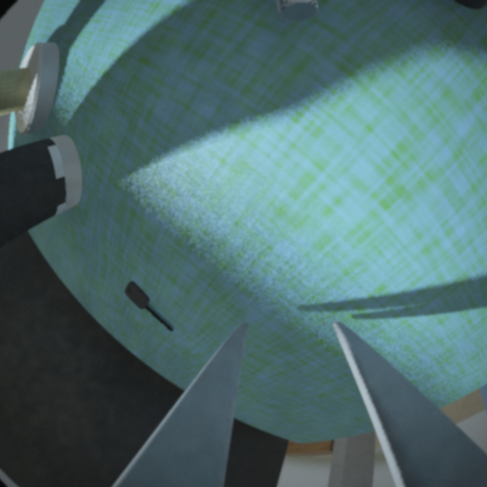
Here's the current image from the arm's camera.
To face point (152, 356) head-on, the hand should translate 15 cm left and 10 cm down.
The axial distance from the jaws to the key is 4 cm.
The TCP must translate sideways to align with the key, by 11 cm left.
